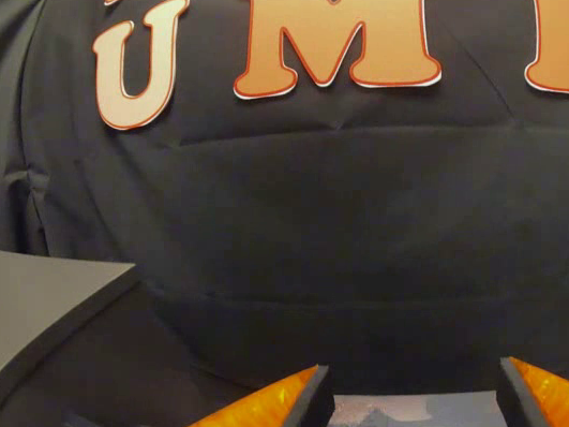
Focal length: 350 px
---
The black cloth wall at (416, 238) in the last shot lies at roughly 23.7 inches from the camera.
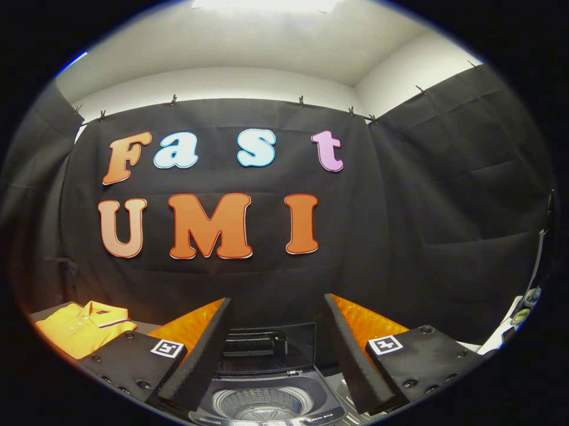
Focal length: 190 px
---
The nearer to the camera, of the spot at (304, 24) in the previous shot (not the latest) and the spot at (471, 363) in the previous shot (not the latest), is the spot at (304, 24) in the previous shot (not the latest).
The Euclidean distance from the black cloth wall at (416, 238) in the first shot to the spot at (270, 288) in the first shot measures 13.0 inches.
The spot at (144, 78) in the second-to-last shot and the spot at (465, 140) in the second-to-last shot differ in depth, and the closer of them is the spot at (465, 140) in the second-to-last shot.
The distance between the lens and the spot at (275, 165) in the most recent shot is 37.3 inches.
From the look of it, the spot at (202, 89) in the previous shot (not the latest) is 25.7 inches from the camera.
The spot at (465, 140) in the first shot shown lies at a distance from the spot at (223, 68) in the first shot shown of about 18.8 inches.
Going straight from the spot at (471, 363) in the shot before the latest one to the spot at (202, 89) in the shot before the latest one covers 35.0 inches.
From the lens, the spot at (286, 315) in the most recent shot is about 31.6 inches away.
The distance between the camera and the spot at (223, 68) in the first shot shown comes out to 24.8 inches.
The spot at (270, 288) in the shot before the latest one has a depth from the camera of 29.0 inches.
